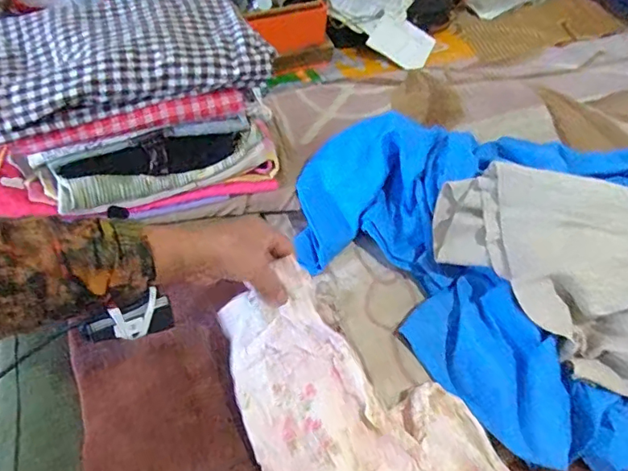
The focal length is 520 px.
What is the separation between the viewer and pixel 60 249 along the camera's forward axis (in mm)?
385

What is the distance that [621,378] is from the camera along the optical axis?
21.80 inches

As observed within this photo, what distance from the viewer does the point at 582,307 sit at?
581mm

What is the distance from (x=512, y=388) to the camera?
22.54 inches

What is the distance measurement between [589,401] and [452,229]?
230 mm

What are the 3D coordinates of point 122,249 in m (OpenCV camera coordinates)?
(-0.153, 0.011, 0.412)

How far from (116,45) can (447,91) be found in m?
0.608

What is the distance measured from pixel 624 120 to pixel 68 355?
0.985 m

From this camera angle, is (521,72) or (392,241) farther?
(521,72)

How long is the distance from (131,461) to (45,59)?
483 millimetres

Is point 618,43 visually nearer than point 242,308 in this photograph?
No

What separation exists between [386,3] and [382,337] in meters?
0.773

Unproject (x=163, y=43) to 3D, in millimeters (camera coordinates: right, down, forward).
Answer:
(-183, -234, 618)

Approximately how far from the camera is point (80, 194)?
0.634 metres

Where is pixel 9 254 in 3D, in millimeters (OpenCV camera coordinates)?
(-215, 13, 362)

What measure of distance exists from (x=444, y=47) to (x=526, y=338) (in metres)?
0.706

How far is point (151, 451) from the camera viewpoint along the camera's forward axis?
53.3cm

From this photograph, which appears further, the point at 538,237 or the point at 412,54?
the point at 412,54

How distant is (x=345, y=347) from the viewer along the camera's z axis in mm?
558

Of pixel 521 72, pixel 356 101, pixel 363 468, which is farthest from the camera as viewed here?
pixel 521 72

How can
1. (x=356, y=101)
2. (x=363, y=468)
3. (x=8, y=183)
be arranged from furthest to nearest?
1. (x=356, y=101)
2. (x=8, y=183)
3. (x=363, y=468)

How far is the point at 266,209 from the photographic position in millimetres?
719

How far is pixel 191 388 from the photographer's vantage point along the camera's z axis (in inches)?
22.68
